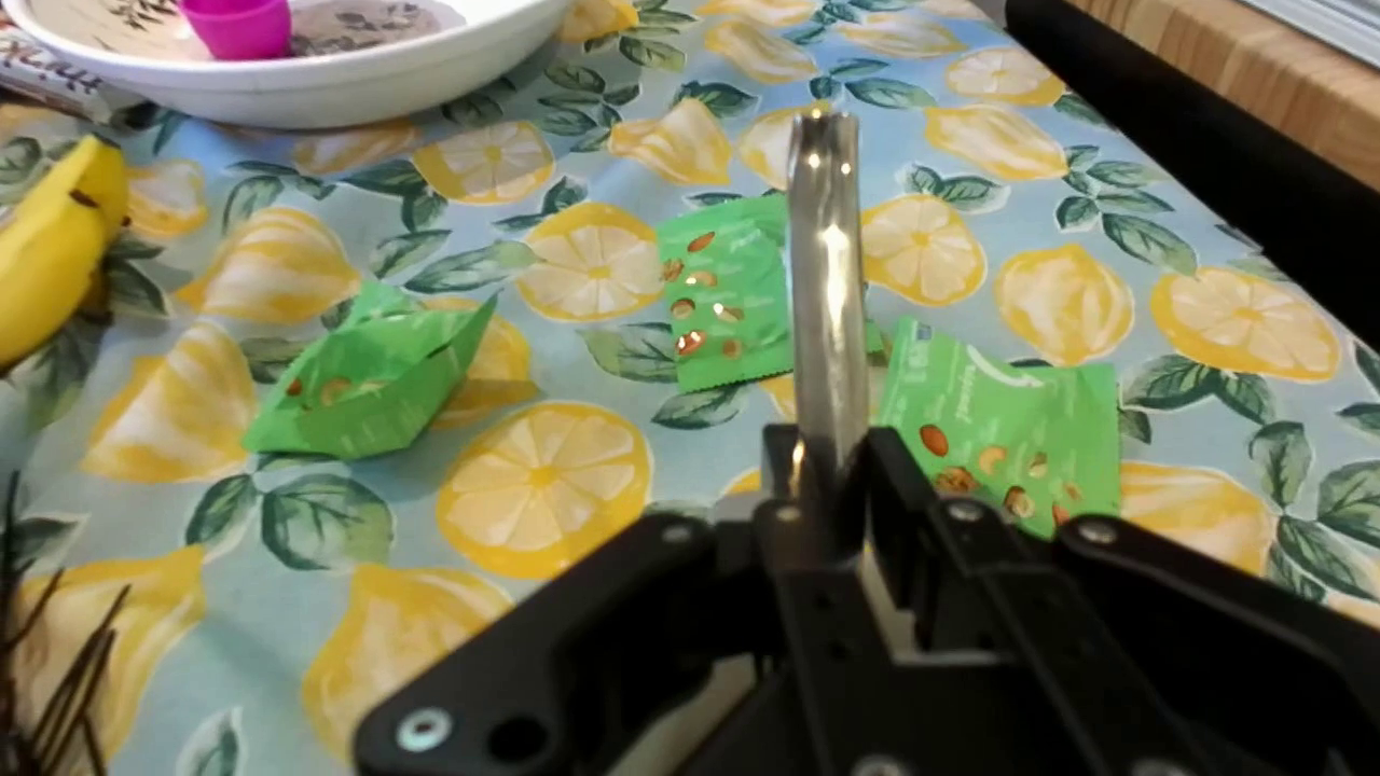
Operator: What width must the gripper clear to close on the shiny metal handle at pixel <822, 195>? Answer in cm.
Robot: 1.4 centimetres.
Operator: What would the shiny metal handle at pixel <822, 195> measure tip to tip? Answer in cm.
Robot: 7.9 centimetres.
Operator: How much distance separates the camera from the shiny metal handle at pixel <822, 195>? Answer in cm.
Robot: 15.9 centimetres.
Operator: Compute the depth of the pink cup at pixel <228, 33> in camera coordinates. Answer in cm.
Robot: 45.7 centimetres.
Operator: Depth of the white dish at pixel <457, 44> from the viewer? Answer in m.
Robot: 0.390 metres.
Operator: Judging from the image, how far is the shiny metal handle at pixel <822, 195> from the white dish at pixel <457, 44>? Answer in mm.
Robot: 301 millimetres.
